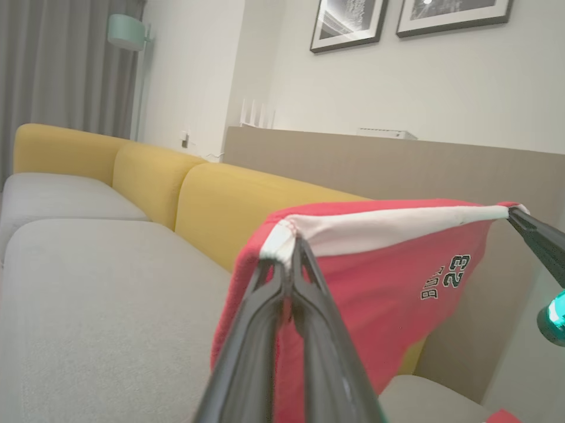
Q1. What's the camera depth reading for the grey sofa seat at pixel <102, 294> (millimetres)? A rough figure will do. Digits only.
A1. 632

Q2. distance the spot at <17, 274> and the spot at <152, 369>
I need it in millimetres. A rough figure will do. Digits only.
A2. 527

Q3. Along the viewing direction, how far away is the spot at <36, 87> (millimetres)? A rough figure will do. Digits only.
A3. 2374

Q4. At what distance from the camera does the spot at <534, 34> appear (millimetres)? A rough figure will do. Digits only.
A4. 856

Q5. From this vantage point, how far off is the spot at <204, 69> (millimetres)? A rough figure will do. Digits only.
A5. 1859

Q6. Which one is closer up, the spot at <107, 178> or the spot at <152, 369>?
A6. spot at <152, 369>

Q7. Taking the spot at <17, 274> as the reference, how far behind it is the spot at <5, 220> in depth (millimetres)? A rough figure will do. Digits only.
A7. 436

